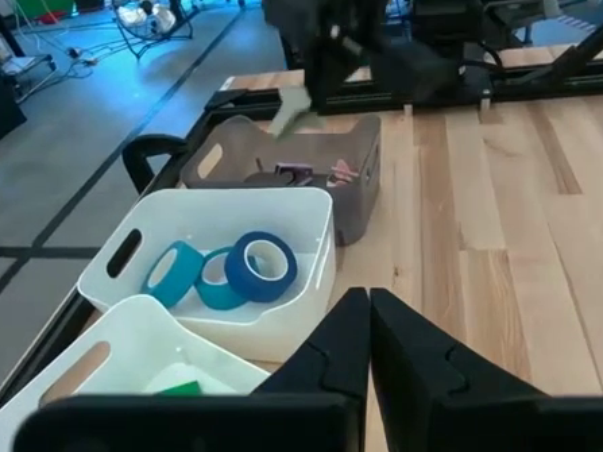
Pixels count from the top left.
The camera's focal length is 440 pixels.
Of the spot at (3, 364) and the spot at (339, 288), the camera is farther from the spot at (3, 364).
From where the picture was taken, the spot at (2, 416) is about 0.281 meters away.
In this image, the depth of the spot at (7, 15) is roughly 3.950 meters.
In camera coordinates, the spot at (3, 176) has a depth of 2.691 meters.
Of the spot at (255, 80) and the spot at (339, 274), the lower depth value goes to the spot at (339, 274).
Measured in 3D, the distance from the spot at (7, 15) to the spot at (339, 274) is 4.760 meters.
